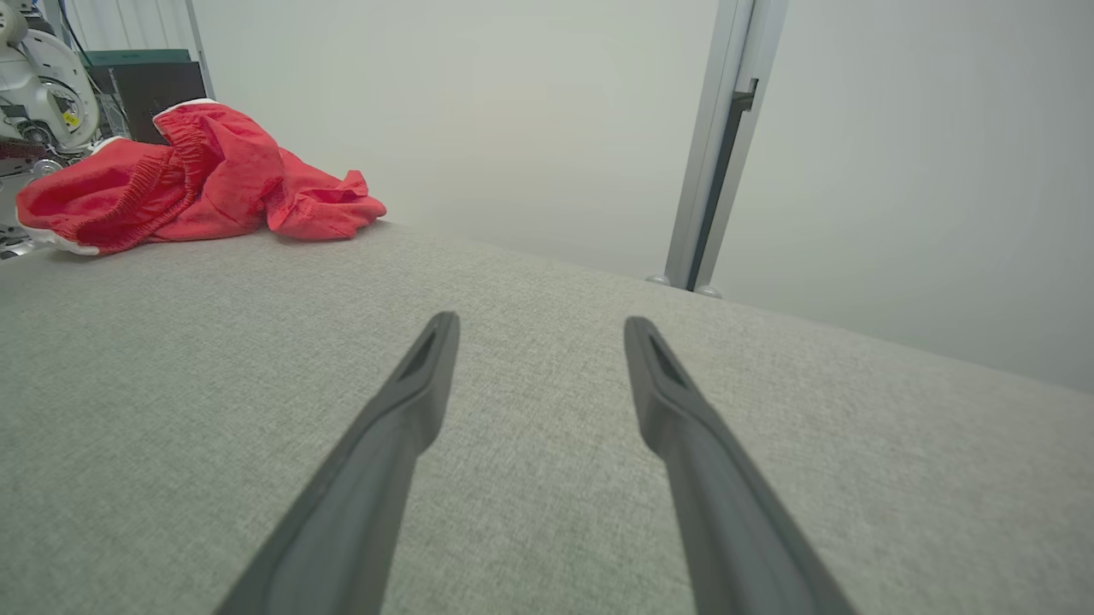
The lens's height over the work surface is 124 mm.
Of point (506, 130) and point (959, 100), point (506, 130) is lower.
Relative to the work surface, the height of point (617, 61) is 152 mm.
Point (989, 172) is 77 mm above the work surface.
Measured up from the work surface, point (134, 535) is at 0 mm.
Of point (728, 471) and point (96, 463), point (728, 471) is higher.
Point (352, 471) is 68 mm above the work surface.
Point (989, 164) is 85 mm above the work surface.
